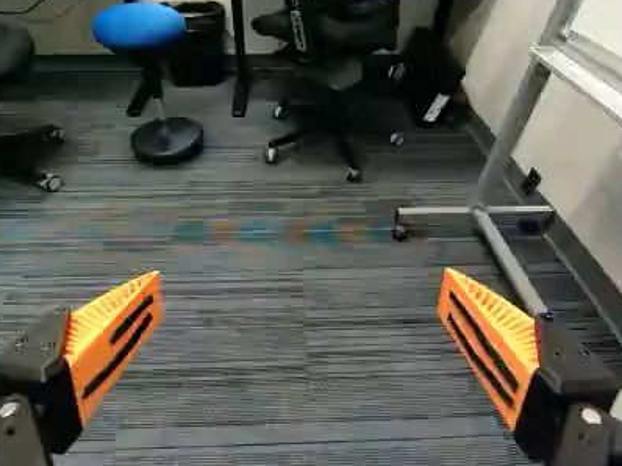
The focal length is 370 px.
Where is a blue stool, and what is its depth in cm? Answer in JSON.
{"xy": [138, 30], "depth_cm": 123.6}
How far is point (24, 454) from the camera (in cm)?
9.2
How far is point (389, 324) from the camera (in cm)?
106.9
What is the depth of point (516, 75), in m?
1.502
